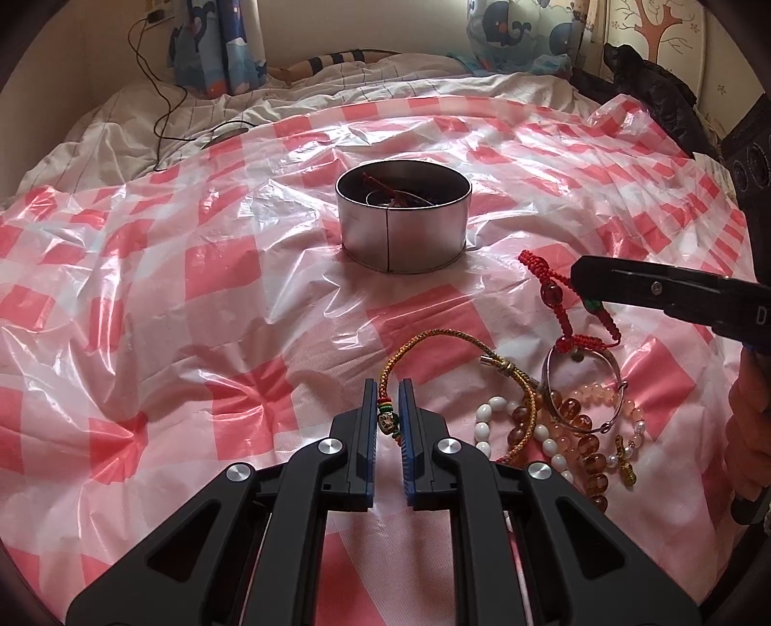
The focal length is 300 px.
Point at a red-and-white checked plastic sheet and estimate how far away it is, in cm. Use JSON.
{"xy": [192, 269], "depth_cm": 18.0}
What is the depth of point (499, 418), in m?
0.136
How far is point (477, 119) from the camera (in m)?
0.418
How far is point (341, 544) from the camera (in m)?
0.092
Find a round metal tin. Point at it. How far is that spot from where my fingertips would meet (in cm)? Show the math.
Where the fingertips would meet: pixel (382, 391), depth ≈ 13.1 cm
Round metal tin: pixel (403, 222), depth ≈ 17.5 cm
Forward = object depth - fingertip depth = 17.5 - 13.1 = 4.4 cm
Right of the fingertips ≈ 1.3 cm
Down from the fingertips ≈ -9.1 cm
Distance = sqrt(forward^2 + right^2 + down^2) = sqrt(4.4^2 + 1.3^2 + (-9.1)^2) = 10.2 cm
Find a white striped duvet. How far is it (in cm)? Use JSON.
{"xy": [337, 97], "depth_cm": 53.4}
